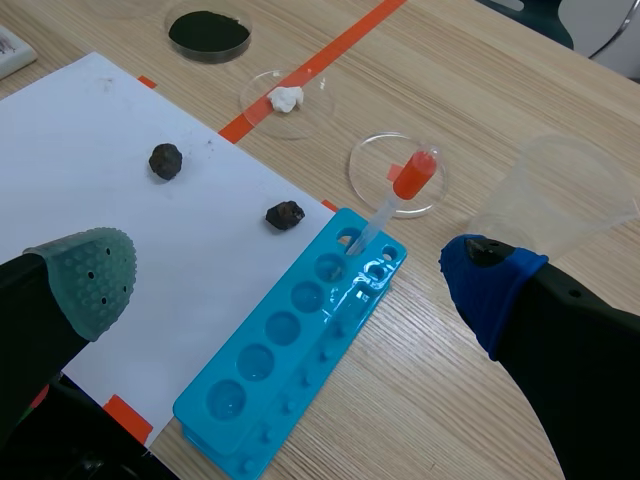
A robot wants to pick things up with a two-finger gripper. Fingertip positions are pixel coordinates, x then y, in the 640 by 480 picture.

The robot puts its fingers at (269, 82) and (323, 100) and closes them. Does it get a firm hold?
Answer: No

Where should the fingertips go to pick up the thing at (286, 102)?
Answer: [[270, 82], [301, 126]]

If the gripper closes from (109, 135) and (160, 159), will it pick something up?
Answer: No

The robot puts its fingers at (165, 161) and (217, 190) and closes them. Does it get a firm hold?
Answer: No

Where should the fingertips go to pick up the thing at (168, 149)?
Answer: [[138, 174], [196, 157]]

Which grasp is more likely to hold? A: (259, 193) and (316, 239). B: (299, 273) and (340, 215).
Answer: A

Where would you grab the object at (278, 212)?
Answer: [[266, 235], [303, 203]]

